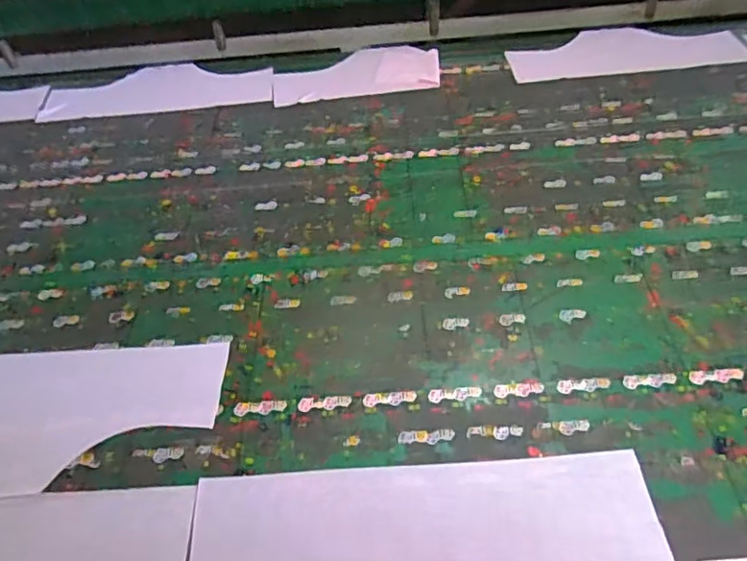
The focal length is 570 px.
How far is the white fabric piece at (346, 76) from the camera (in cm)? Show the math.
Edges: (272, 84), (439, 64)
Real span: about 33.5 cm
Span in the image = sqrt((439 - 272)^2 + (84 - 64)^2) = 168 px
Distance = focal length * real span / span in the image = 570 * 33.5 / 168 = 113.7 cm
